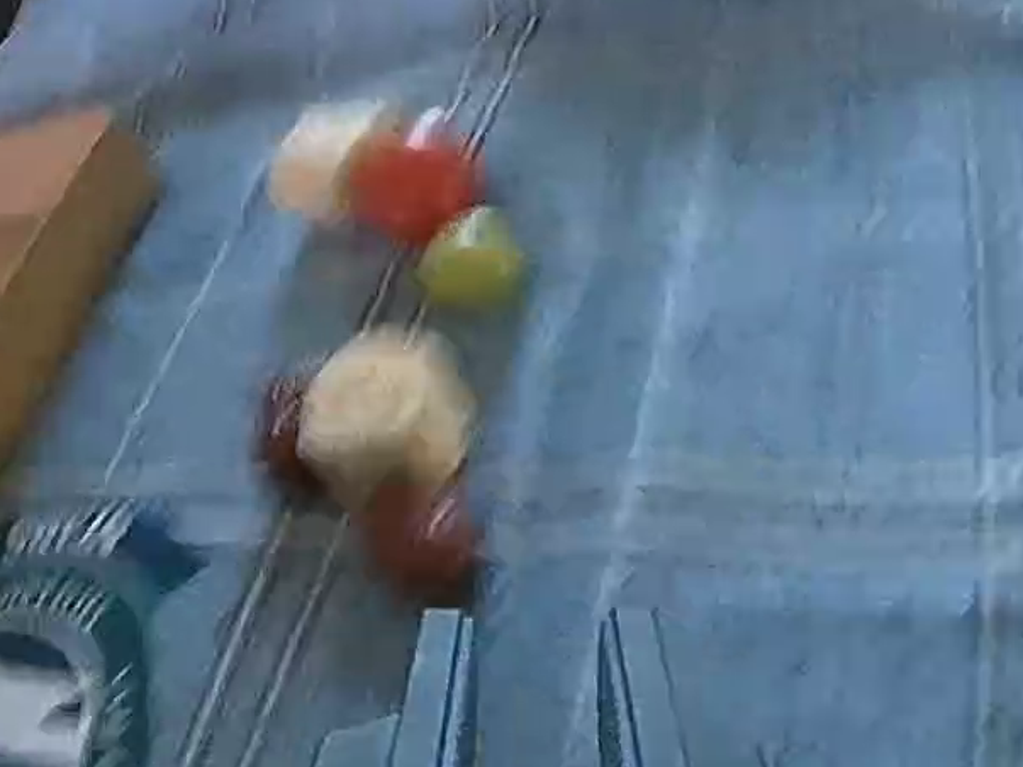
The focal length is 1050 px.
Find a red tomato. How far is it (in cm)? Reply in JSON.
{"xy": [421, 179], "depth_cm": 26.0}
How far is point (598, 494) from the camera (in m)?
0.203
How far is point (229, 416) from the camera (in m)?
0.263
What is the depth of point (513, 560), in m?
0.201
